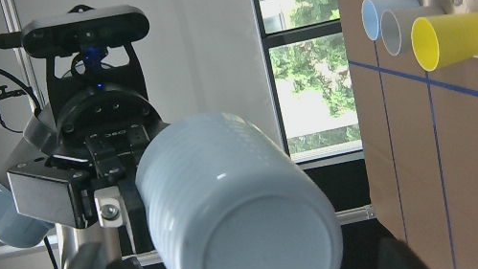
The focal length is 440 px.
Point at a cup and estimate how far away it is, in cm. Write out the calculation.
Position in the image: (447, 39)
Edges: (450, 15), (456, 61)
Span in the image = sqrt((456 - 450)**2 + (61 - 15)**2) = 46 px
Physical span ~ 6.4 cm
Depth = focal length * physical span / span in the image = 440 * 6.4 / 46 = 61.2 cm
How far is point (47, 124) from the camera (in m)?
0.393
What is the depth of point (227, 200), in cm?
15.7
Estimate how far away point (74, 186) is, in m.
0.223
